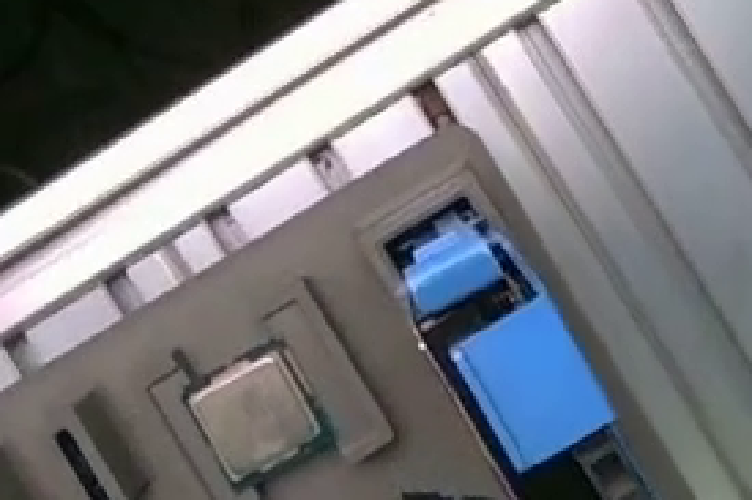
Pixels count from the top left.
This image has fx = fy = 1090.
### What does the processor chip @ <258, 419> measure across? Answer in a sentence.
The true width of the processor chip @ <258, 419> is 34mm.

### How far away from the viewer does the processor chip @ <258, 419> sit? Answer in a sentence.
The processor chip @ <258, 419> is at a depth of 336mm.

